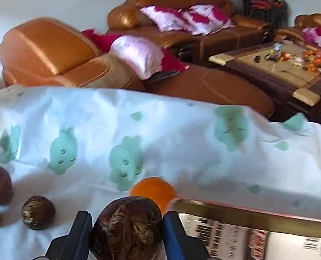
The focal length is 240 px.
I'm trying to figure out if point (225, 131) or the gold rectangular metal tin at (288, 254) is closer to the camera. Which? Answer in JSON.
Answer:
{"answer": "gold rectangular metal tin at (288, 254)"}
For this image, determine the depth of the dark brown wrinkled round fruit at (127, 241). I need it in cm. Round it. Answer in JSON.
Answer:
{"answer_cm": 10}
Which is nearest the camera out of point (67, 17) and point (191, 209)? Answer in JSON.
Answer:
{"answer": "point (191, 209)"}
At what distance from the camera does point (38, 242) appear? I need it in cm. Round it. Answer in JSON.
Answer:
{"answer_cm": 20}
Camera-to-point (71, 77) range? I need it in cm. Round it. Answer in JSON.
Answer:
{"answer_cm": 100}
